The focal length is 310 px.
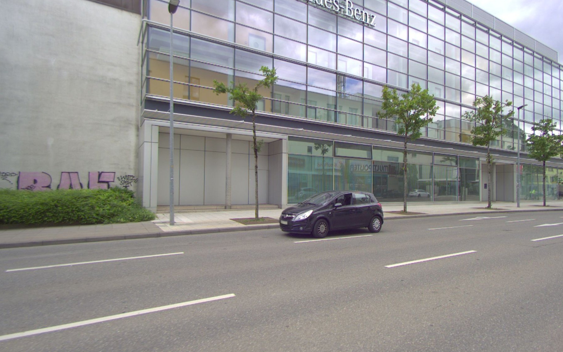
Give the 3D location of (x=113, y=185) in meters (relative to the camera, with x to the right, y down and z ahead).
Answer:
(-8.94, 0.48, 16.30)

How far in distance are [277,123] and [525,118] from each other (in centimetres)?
3132

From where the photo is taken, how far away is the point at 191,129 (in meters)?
16.2

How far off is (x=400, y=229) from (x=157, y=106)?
12.2m

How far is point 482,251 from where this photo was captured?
6916mm

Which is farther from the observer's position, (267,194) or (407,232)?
(267,194)

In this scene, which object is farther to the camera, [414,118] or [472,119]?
[472,119]

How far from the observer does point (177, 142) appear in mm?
17251

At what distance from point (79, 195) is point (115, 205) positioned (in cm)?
132

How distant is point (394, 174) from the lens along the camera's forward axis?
6023 cm

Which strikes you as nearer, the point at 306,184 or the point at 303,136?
the point at 303,136

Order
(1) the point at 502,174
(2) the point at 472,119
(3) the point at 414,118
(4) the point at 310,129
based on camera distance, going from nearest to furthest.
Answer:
(3) the point at 414,118, (4) the point at 310,129, (2) the point at 472,119, (1) the point at 502,174

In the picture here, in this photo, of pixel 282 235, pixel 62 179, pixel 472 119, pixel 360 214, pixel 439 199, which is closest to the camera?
pixel 282 235

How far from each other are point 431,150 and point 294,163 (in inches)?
972

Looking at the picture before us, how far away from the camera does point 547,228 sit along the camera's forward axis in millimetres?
11055

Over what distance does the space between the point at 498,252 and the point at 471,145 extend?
25.9m

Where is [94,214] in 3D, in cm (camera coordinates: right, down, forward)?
(-712, 141, 1167)

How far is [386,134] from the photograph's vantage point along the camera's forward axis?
2298cm

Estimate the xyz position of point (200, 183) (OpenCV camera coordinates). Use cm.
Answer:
(-471, 40, 1787)

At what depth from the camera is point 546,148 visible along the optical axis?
2701 cm

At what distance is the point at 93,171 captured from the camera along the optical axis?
16.3 meters

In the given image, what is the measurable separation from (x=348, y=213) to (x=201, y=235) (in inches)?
192

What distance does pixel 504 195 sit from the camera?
33.3 m
